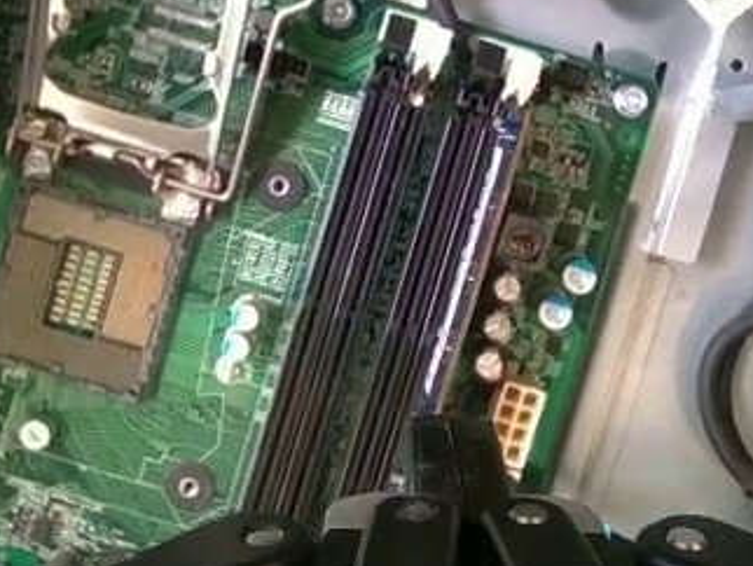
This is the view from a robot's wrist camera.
If the ram and the open CPU socket swapped places, would the ram end up farther right in the picture?
1) yes
2) no
2) no
Which way would a fan aimed from the open CPU socket at the ram push the air, left or right as seen by the camera?
1) right
2) left
1) right
